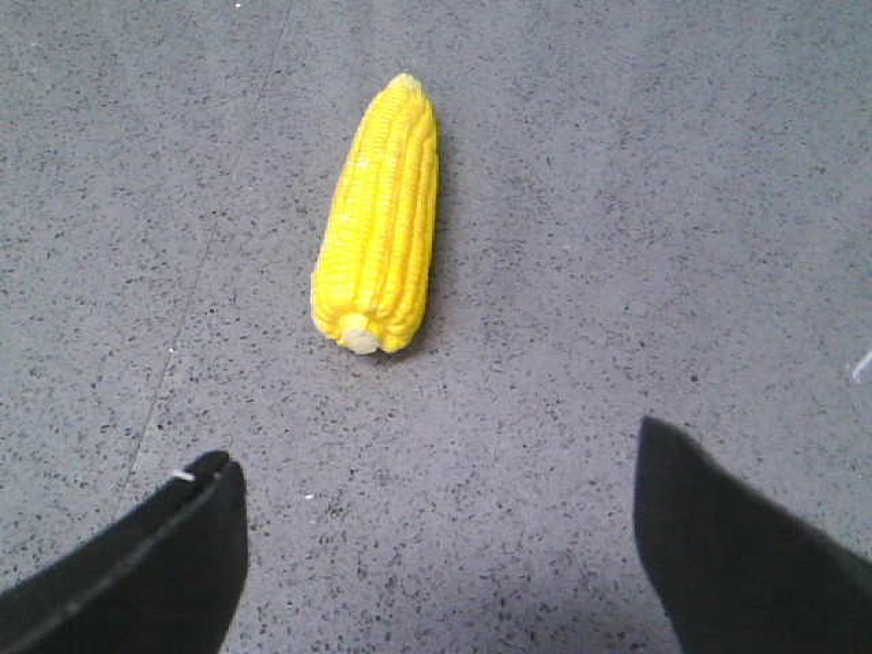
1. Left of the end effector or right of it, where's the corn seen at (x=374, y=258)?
left
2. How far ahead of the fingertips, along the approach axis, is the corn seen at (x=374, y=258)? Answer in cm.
17
